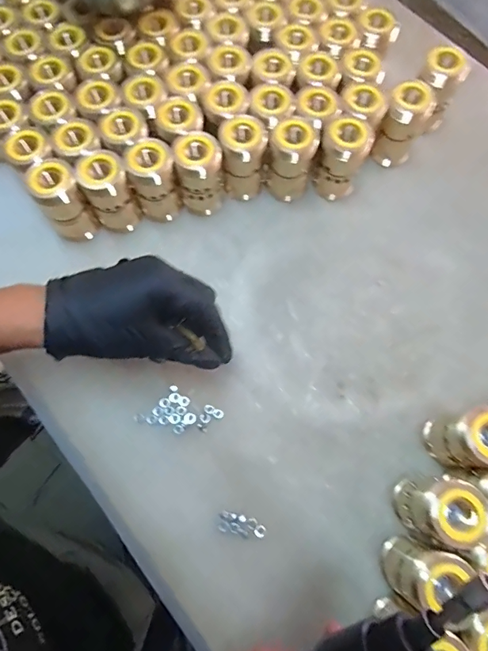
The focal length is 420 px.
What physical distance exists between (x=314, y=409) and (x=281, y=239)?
0.556 ft

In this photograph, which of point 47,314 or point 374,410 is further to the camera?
point 374,410

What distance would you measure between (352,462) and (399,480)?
0.041 meters

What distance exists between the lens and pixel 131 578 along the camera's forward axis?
46.5 centimetres

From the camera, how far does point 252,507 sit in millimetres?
332

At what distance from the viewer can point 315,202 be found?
1.418 ft

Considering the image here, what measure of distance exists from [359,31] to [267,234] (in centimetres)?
22.1

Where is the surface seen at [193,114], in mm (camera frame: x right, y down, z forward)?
(-45, -189, 372)

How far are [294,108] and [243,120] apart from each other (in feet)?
0.162

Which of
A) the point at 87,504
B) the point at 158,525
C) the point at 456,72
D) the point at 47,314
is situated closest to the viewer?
the point at 47,314

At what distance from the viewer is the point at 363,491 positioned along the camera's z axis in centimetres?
33.6

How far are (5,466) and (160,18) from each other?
52.2cm

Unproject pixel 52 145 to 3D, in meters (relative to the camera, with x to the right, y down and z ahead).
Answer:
(-0.168, -0.157, 0.363)

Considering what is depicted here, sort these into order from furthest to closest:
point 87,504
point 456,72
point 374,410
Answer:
point 87,504, point 456,72, point 374,410

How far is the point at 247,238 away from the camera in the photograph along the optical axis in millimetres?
418

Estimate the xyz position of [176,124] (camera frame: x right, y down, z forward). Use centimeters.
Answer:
(-6.0, -18.0, 37.2)

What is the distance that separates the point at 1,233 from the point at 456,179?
61.0 cm

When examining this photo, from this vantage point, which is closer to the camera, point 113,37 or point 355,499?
point 355,499

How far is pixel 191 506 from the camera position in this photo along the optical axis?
0.331 m

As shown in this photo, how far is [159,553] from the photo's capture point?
32.0 cm

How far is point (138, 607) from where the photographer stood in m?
0.455

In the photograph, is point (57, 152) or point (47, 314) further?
point (57, 152)

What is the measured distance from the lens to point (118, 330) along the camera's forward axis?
280mm
